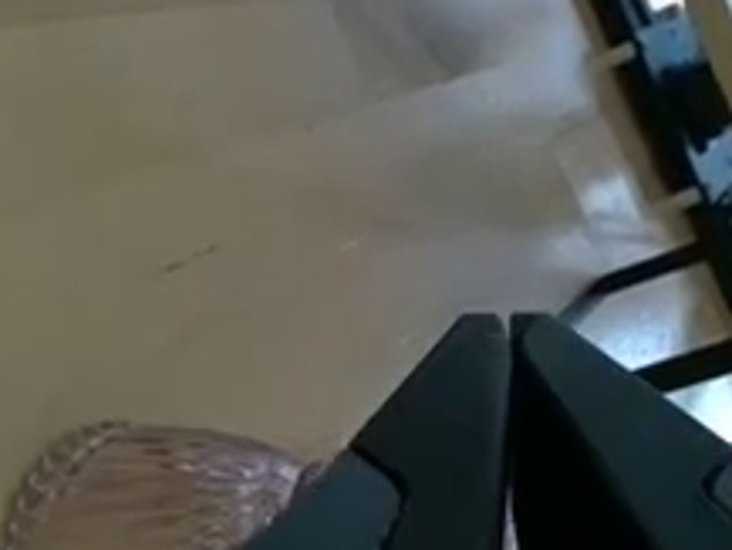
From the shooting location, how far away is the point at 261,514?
0.231 metres

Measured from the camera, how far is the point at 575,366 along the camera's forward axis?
91 millimetres

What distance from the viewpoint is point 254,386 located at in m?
0.318

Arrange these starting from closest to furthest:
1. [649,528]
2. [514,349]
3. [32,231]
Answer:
[649,528] < [514,349] < [32,231]

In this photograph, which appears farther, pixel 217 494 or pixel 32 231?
pixel 32 231

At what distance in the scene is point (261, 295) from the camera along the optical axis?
33.4 centimetres

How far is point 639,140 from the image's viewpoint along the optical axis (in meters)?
0.716

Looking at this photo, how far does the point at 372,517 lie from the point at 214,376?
244 millimetres

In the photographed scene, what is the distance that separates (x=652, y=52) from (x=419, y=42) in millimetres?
296

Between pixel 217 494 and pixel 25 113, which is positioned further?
pixel 25 113

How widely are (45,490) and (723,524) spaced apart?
0.202 m

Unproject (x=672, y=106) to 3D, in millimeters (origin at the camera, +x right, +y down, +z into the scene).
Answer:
(208, -114, 725)

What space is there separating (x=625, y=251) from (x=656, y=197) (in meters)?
0.095

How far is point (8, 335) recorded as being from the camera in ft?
0.831

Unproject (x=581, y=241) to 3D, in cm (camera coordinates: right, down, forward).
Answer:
(11.2, -1.8, 56.4)

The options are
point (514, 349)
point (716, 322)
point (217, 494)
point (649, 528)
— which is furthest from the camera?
point (716, 322)

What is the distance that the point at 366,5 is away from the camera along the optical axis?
45.2 centimetres

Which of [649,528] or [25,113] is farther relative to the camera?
[25,113]

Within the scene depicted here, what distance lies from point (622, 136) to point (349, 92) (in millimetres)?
323

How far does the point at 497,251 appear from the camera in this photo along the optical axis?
479 mm

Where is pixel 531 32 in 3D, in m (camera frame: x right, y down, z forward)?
(0.094, -0.138, 0.609)

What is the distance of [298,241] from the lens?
358 mm

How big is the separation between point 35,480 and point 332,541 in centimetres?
19.8
